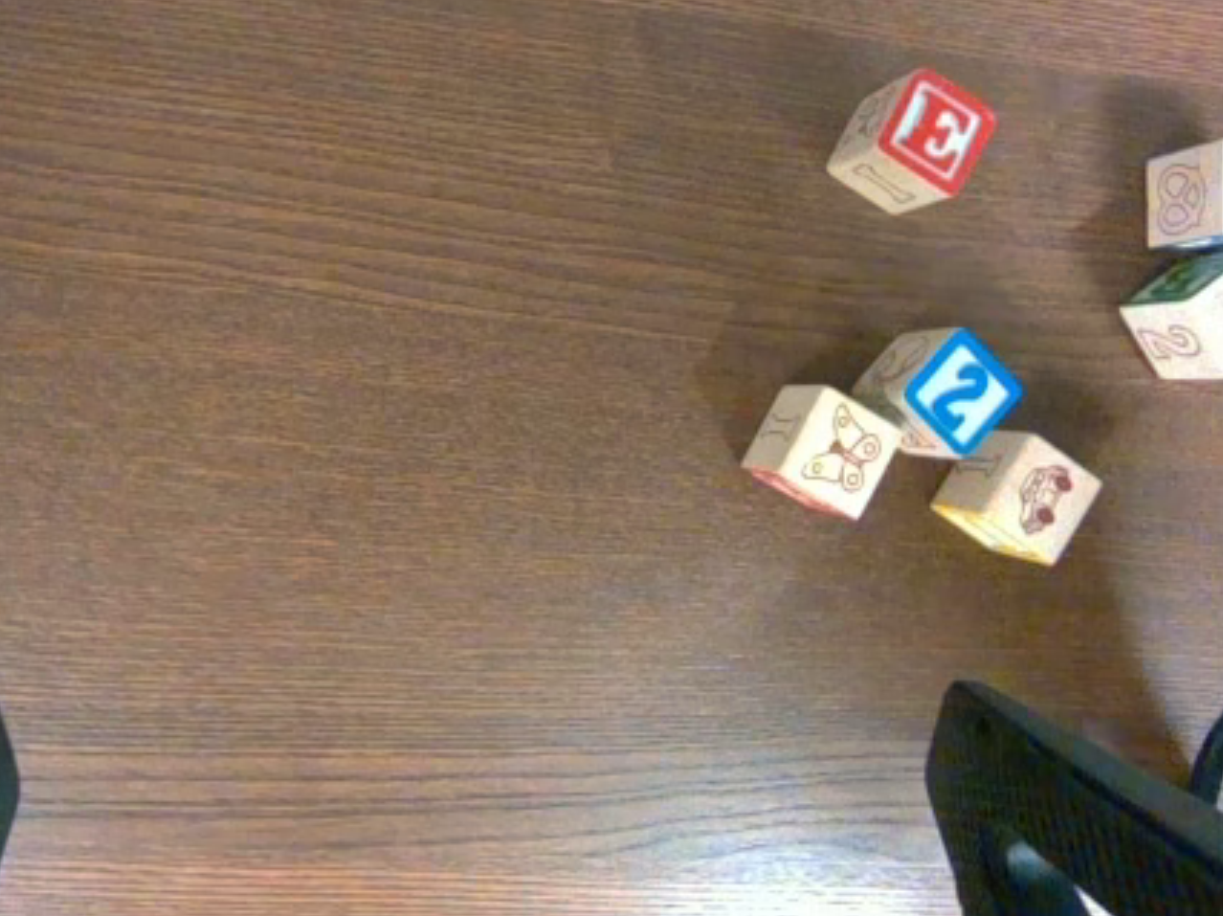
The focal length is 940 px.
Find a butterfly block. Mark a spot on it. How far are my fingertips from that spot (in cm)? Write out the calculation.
Where the fingertips would meet: at (471, 739), depth ≈ 9.5 cm
Butterfly block: at (825, 446), depth ≈ 27.7 cm
Forward = object depth − fingertip depth = 27.7 − 9.5 = 18.2 cm
Right of the fingertips ≈ 10.3 cm
Down from the fingertips ≈ -2.3 cm
Distance = √(forward² + right² + down²) = √(18.2² + 10.3² + (-2.3)²) = 21.0 cm
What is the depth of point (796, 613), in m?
0.31
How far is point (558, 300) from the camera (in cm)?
29.6
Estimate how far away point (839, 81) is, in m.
0.31
